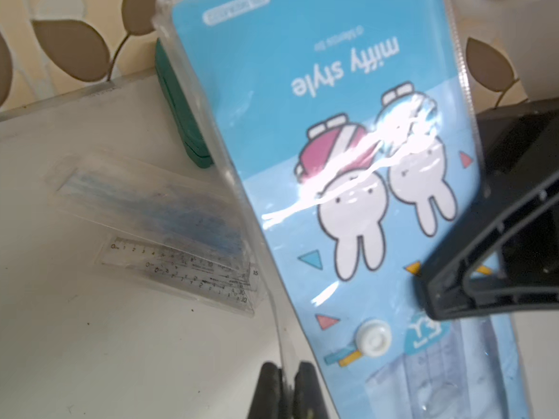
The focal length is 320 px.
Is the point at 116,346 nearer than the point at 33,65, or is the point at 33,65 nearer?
the point at 116,346

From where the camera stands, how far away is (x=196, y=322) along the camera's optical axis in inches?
12.55

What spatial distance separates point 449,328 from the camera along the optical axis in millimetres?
121

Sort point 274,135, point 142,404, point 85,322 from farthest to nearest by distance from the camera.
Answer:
1. point 85,322
2. point 142,404
3. point 274,135

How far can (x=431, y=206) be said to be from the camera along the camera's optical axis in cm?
11.9

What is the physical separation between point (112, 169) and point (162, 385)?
0.763ft

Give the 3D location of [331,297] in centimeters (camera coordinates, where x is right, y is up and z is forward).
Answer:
(1.8, -2.8, 10.8)

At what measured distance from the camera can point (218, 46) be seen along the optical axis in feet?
0.311

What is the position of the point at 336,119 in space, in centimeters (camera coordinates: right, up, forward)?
(1.9, 2.8, 10.6)

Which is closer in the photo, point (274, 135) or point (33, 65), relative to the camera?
point (274, 135)

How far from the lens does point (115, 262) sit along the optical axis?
0.331 meters

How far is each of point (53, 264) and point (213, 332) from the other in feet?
0.553

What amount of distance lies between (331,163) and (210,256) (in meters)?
0.271

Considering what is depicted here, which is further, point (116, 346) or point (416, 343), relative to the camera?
point (116, 346)

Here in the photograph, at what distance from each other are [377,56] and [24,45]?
445 mm

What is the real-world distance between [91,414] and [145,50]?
1.417 ft

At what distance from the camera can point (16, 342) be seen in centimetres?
28.1

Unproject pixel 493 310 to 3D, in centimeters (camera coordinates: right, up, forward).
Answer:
(8.2, -3.6, 12.0)

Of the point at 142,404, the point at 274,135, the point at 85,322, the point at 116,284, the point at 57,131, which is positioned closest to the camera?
the point at 274,135

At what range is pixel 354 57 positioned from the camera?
10.3cm

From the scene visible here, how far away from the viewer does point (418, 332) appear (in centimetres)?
11.9

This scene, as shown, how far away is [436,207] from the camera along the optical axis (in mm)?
119

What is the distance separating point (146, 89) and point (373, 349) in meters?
0.459
